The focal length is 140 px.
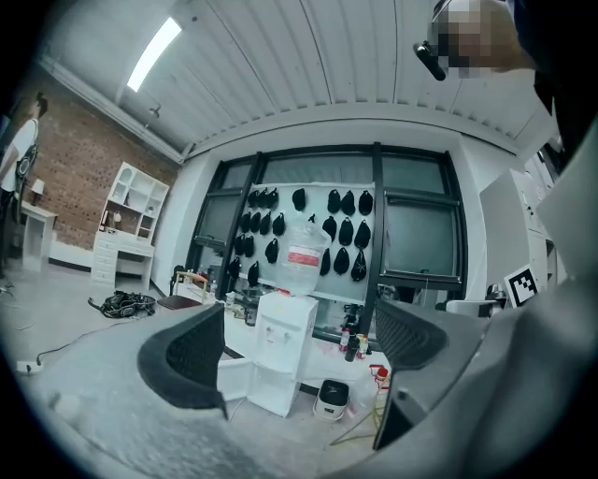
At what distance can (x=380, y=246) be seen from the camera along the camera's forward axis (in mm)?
1162

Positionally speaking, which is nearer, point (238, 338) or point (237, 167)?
point (238, 338)

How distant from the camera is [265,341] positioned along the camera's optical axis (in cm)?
71.3

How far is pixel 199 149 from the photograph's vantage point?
211.4cm

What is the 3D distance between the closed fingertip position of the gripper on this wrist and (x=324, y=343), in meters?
1.32

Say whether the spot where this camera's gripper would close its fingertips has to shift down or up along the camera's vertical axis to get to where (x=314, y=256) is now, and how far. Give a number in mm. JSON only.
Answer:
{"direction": "down", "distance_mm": 56}

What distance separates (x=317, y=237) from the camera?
0.82 meters

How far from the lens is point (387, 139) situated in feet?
4.38

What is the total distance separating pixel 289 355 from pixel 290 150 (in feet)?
7.46

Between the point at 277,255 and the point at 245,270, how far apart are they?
1.601 ft

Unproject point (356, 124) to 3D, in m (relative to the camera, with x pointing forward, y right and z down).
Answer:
(1.276, 0.601, -1.261)

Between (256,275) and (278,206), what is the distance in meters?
0.87

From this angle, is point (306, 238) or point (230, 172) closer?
point (306, 238)

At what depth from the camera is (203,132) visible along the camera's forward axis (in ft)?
6.18

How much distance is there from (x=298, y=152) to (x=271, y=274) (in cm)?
165.9

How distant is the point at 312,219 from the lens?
1.49 m

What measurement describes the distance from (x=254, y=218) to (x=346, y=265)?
121.7cm

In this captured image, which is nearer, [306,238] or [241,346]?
[306,238]

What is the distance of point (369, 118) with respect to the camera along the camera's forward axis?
3.984ft

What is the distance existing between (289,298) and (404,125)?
6.494 feet

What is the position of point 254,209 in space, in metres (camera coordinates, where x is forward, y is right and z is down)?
(1.802, -0.634, -0.383)

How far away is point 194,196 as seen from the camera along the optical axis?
1954 mm

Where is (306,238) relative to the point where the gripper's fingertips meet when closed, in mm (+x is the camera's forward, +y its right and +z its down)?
(694, 17, -53)

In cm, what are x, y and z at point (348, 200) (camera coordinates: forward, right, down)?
(139.8, 46.9, -38.5)

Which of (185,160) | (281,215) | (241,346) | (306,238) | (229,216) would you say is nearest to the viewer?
(306,238)

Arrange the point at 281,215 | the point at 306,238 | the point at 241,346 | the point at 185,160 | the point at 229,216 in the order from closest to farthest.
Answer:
the point at 306,238 → the point at 241,346 → the point at 281,215 → the point at 229,216 → the point at 185,160

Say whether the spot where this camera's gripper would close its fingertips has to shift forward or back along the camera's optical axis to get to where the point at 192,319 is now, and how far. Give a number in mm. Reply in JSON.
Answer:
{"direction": "back", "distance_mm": 56}
